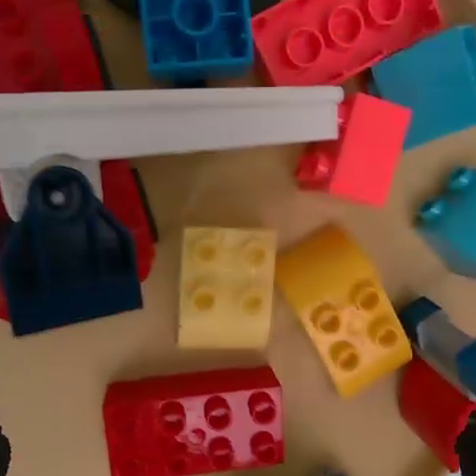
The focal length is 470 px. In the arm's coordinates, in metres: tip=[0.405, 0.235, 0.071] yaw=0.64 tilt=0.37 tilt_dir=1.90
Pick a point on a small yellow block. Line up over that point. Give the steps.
Small yellow block: pixel (226, 270)
Spot straight below the gripper: (206, 342)
Gap right in the picture ≈ 0.007 m
Gap up in the picture ≈ 0.026 m
Picture right, in the arm's axes = (cos(yaw), sin(yaw)) = (cos(0.64), sin(0.64)) = (0.802, 0.597)
Picture up, in the arm's axes = (-sin(yaw), cos(yaw)) = (-0.597, 0.802)
Move = gap right * picture right + gap up * picture up = 0.007 * (0.802, 0.597) + 0.026 * (-0.597, 0.802) = (-0.010, 0.025) m
Goal = tip + move = (0.405, 0.235) + (-0.010, 0.025) = (0.395, 0.260) m
Distance to move = sqrt((-0.010)^2 + 0.025^2) = 0.027 m
Lined up already (within 0.02 m)? 0.027 >= 0.02, so no
